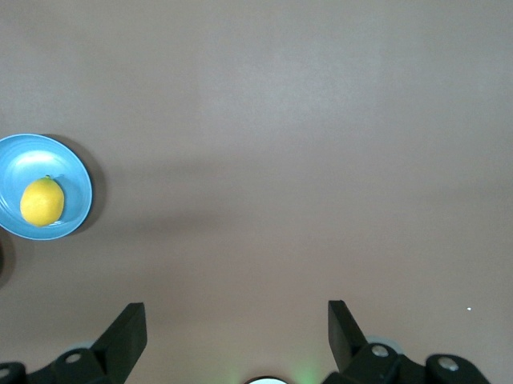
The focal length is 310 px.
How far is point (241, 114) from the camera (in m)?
0.572
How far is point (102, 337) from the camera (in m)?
0.116
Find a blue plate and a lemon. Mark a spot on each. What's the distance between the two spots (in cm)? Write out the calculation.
Blue plate: at (29, 156), depth ≈ 55.9 cm
Lemon: at (42, 204), depth ≈ 52.6 cm
Difference in the image plane ≈ 9.8 cm
Depth difference = 55.9 − 52.6 = 3.3 cm
Straight-line distance = √(difference in the image plane² + depth difference²) = √(9.8² + 3.3²) = 10.3 cm
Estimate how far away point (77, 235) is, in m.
0.607
